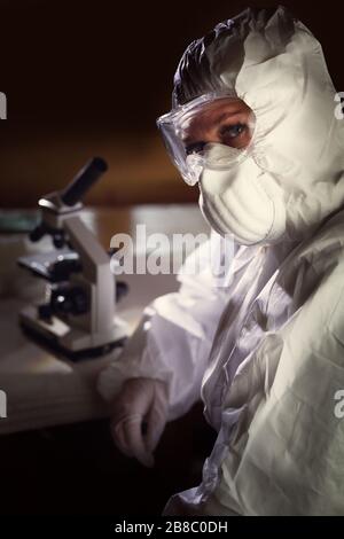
Query: How far is the white respirator mask from where the picture was taken? No need to be exact.
Result: 1.4 m.
Query: Tell which of the microscope and the white respirator mask is physically bigger.
Result: The microscope.
Query: Who is nearer to the camera, the clear goggle lens or the microscope base?
Result: The clear goggle lens.
Query: need width of the white respirator mask
No need to be exact.
Result: 0.1 m.
Query: 0.049 m of clearance, enough for the white latex glove? Write 1 for yes and 0 for no.
Result: 0
